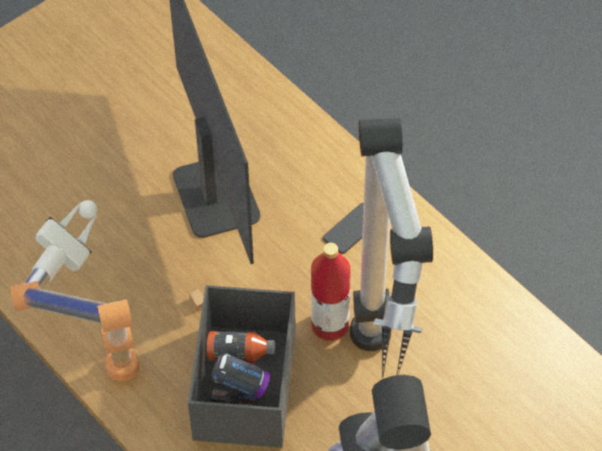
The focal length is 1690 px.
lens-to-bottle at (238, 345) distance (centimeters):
366
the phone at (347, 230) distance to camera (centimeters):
403
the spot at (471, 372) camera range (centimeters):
381
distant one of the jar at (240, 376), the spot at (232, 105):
spot at (232, 105)
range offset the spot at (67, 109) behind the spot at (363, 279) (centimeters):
61
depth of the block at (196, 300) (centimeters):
390
